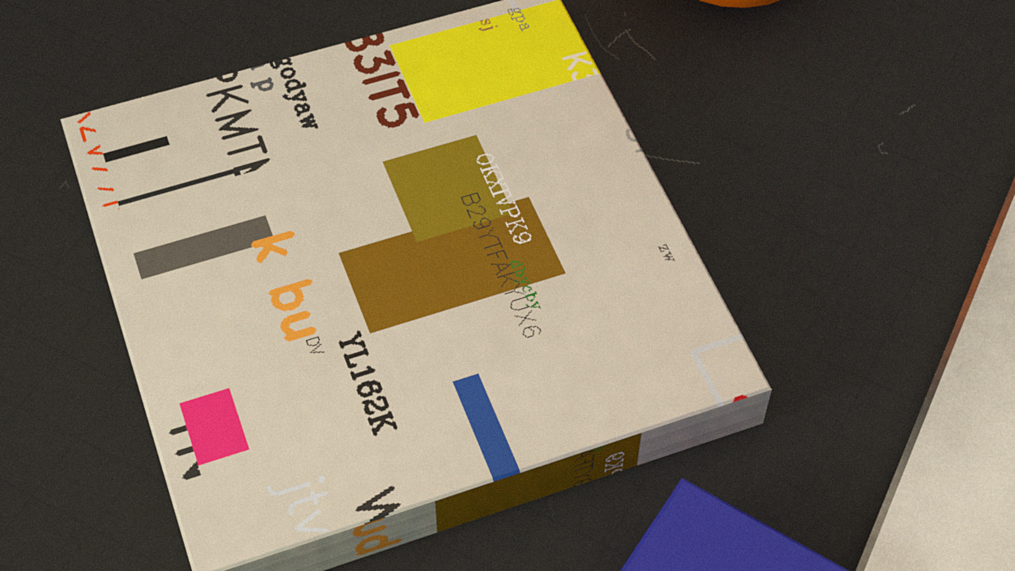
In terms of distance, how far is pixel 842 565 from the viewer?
1.498ft

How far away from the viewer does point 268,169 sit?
0.508m

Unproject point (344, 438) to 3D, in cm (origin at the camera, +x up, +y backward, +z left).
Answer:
(-4.1, -45.5, 4.4)

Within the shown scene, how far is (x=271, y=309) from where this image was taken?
0.479 metres

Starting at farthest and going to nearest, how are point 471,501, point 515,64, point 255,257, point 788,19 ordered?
point 788,19, point 515,64, point 255,257, point 471,501

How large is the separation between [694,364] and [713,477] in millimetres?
33

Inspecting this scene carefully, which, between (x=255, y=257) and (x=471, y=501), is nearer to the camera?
(x=471, y=501)

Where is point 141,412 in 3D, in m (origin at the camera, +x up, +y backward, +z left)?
(-0.037, -0.483, 0.105)

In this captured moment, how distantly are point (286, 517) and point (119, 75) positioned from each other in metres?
0.187

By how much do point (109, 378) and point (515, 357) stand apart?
12.0 centimetres

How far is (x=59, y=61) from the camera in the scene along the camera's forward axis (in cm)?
56.0

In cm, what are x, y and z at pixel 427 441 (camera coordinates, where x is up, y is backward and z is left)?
(-4.2, -45.5, 2.2)

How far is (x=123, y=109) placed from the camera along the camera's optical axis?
0.522m

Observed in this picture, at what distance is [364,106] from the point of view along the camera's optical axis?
522 millimetres

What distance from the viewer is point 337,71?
0.531 meters

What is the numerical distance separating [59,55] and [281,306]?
14.5cm

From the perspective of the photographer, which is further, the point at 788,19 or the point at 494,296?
the point at 788,19

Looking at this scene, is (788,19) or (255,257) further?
(788,19)

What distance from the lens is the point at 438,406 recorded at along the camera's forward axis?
46.1cm

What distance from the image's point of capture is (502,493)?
0.457 meters

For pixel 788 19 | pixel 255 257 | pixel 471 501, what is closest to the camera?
pixel 471 501

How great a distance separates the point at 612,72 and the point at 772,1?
5.8 centimetres

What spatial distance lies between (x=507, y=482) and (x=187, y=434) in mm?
88
